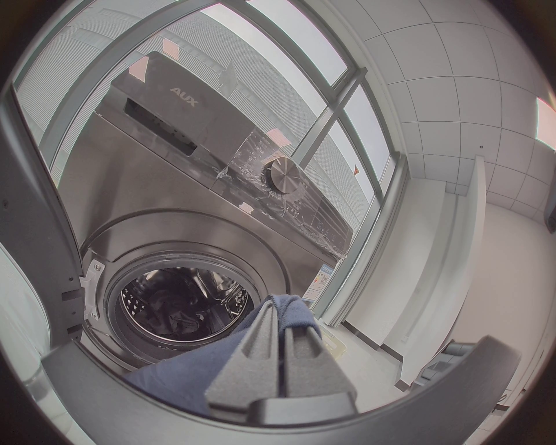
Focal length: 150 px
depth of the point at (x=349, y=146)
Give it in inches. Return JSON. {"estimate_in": 56.6}
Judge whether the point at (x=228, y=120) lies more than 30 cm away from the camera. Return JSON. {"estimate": false}
